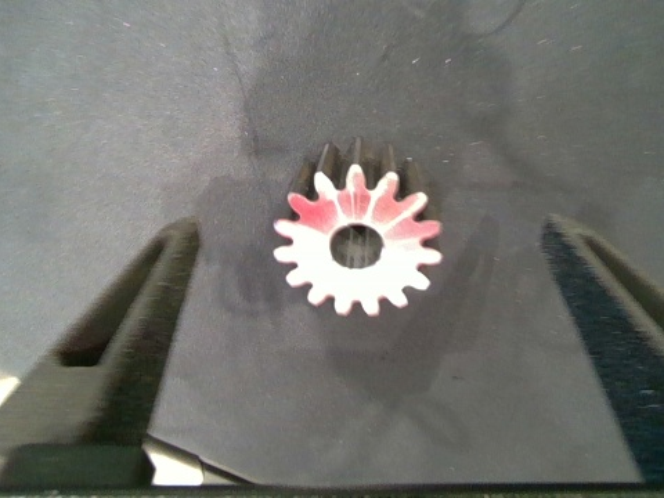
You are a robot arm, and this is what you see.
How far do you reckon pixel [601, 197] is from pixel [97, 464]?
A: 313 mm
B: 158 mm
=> B: 158 mm
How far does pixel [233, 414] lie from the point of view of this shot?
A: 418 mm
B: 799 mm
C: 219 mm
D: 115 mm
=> C: 219 mm
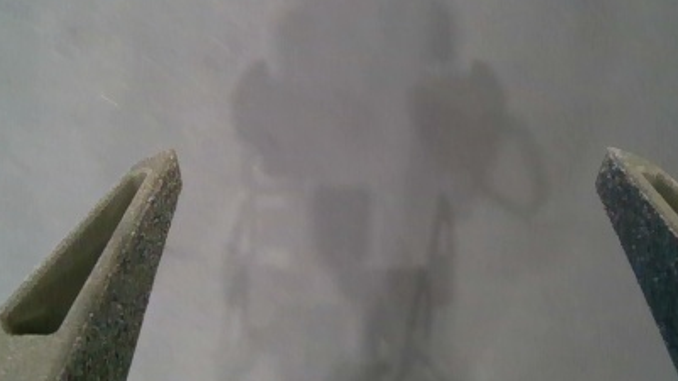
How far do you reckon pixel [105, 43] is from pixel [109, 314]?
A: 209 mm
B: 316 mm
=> A: 209 mm
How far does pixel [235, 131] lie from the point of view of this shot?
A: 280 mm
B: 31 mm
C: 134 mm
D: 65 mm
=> A: 280 mm
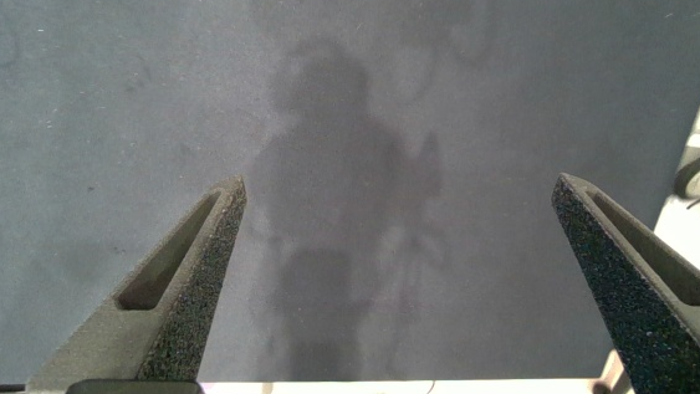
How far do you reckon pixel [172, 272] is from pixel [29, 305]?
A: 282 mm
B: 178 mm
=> A: 282 mm
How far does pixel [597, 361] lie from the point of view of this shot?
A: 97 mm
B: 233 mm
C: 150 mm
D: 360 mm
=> D: 360 mm
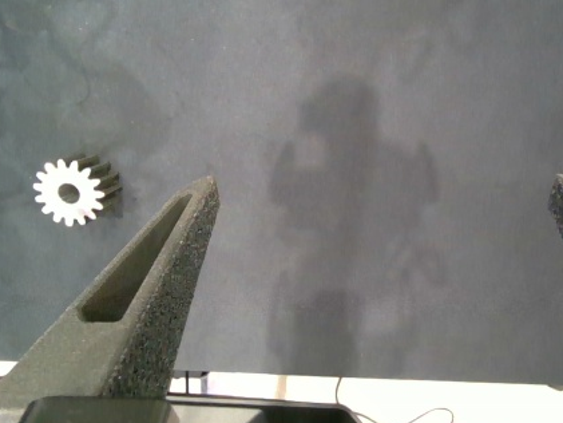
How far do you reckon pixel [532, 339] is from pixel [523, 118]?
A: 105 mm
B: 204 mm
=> B: 204 mm
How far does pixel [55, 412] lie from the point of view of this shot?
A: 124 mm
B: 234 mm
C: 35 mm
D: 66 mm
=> D: 66 mm
